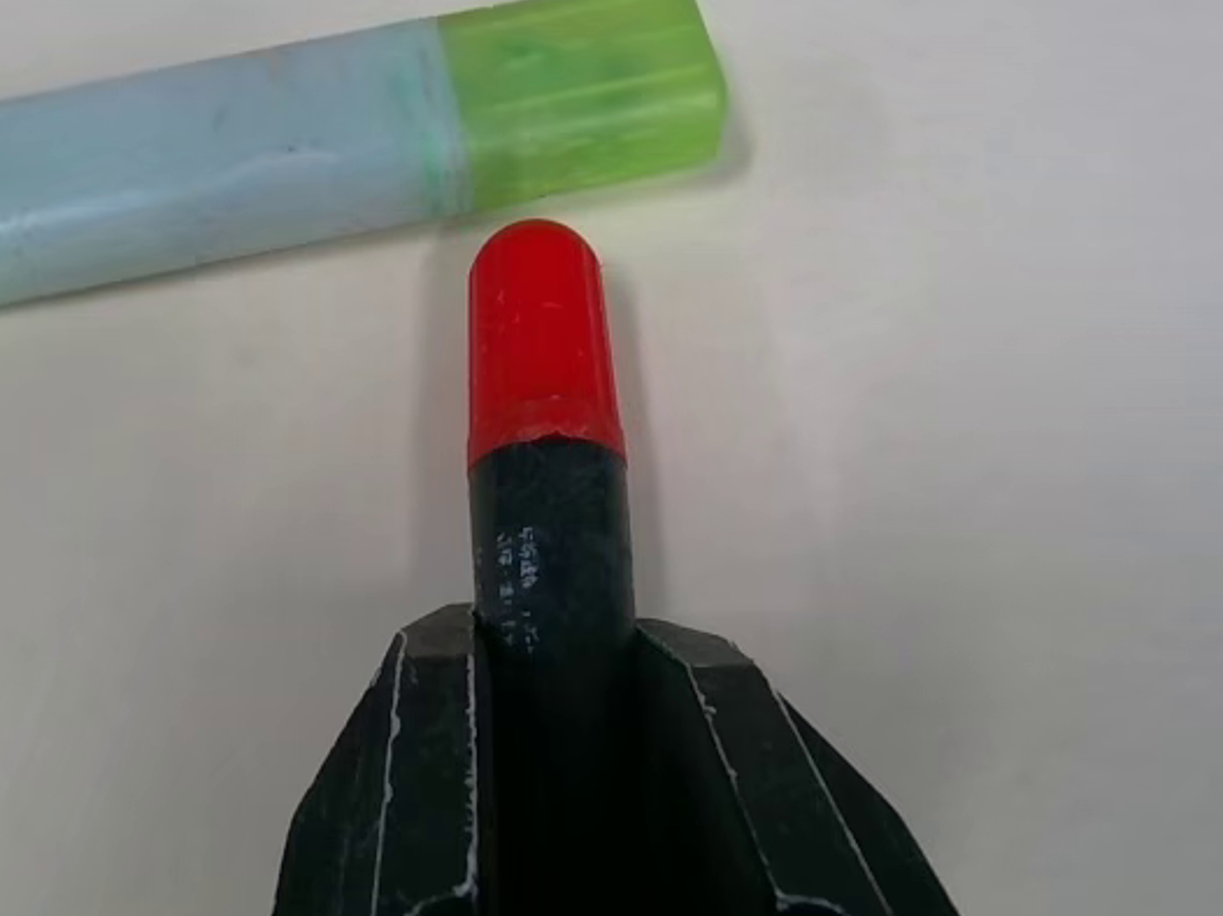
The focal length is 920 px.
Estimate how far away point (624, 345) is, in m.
0.125
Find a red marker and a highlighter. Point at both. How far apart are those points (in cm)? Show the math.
Red marker: pixel (540, 359), depth ≈ 10.2 cm
Highlighter: pixel (263, 147), depth ≈ 11.8 cm
Gap across the image ≈ 4.6 cm
Depth gap = 11.8 − 10.2 = 1.6 cm
Distance = √(gap across the image² + depth gap²) = √(4.6² + 1.6²) = 4.9 cm
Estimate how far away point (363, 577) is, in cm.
11.4
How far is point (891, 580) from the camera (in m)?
0.113
